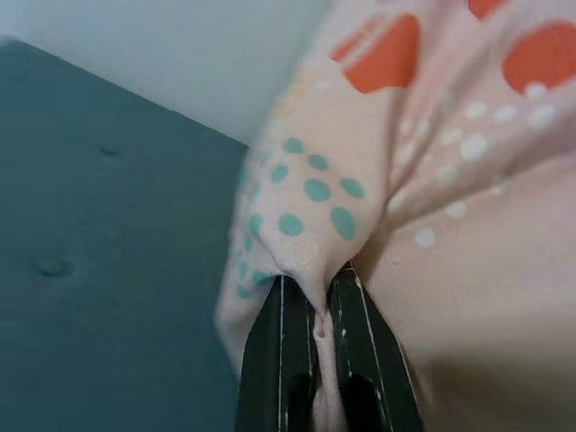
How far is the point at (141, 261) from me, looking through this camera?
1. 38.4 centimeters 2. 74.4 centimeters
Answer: 1. 38.4 centimeters
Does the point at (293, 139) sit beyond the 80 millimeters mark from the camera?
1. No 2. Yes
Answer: 2. Yes
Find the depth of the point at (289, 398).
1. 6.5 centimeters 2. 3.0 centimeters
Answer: 1. 6.5 centimeters
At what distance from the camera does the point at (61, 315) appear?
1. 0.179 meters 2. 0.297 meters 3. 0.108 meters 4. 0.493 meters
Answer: 2. 0.297 meters
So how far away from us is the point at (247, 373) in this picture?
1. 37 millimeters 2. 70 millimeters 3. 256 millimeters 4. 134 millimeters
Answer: 2. 70 millimeters
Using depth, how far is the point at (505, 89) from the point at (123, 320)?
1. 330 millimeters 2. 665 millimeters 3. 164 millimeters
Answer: 1. 330 millimeters
